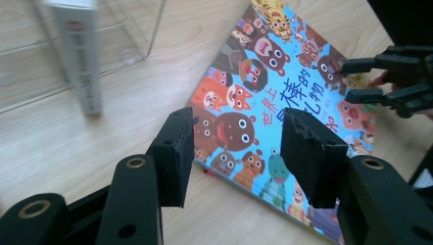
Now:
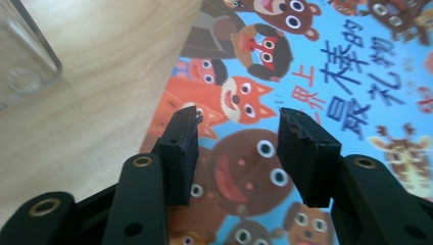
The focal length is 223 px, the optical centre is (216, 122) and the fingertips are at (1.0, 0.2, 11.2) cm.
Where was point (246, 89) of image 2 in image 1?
[240, 92]
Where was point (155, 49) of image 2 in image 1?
[195, 56]
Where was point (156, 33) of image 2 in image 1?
[197, 47]
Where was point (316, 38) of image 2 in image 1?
[283, 75]
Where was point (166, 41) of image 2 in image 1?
[202, 53]
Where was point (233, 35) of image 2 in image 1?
[240, 62]
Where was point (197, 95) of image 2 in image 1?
[216, 89]
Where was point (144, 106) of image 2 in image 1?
[185, 87]
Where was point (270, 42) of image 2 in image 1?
[258, 71]
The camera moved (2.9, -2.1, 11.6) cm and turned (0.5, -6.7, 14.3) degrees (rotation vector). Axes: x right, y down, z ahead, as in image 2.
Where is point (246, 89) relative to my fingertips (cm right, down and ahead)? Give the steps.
Match in image 1: (240, 92)
Lens distortion: small
Corrected for the turn = (240, 92) rotated by (-0.5, 6.7, -14.3) degrees = (258, 85)
Parallax in x = 258 - 246 = 12 px
Pixels from centre = 258 - 216 = 42 px
Depth = (focal length * move right - pixels from centre * move ahead) / parallax = (223 * 2.9 - 42 * 11.6) / 12 = (646.7 - 487.2) / 12 = 159.5 / 12 = 13.3 cm
Right of the camera = (x - centre x) * depth / focal length = (246 - 216) * 13.3 / 223 = 1.8 cm
Down from the camera = (y - centre y) * depth / focal length = (89 - 122) * 13.3 / 223 = -2.0 cm
Offset = (right, down, depth) - fingertips = (1.8, -2.0, 13.3) - (1.0, 0.2, 11.2) = (0.8, -2.2, 2.1) cm
If I closed now, would that point be between the fingertips? no
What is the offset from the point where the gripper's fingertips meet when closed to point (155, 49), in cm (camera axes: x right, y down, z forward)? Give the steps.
Match in image 1: (195, 56)
Lens distortion: small
Corrected for the turn = (195, 56) rotated by (-0.5, 6.7, -14.3) degrees = (206, 63)
Parallax in x = 206 - 155 = 51 px
Pixels from centre = 206 - 216 = -10 px
Depth = (focal length * move right - pixels from centre * move ahead) / parallax = (223 * 2.9 - (-10) * 11.6) / 51 = (646.7 - (-116)) / 51 = 762.7 / 51 = 15.0 cm
Right of the camera = (x - centre x) * depth / focal length = (155 - 216) * 15.0 / 223 = -4.1 cm
Down from the camera = (y - centre y) * depth / focal length = (49 - 122) * 15.0 / 223 = -4.9 cm
Offset = (right, down, depth) - fingertips = (-4.1, -4.9, 15.0) - (1.0, 0.2, 11.2) = (-5.1, -5.1, 3.8) cm
If I closed now, would that point be between the fingertips? no
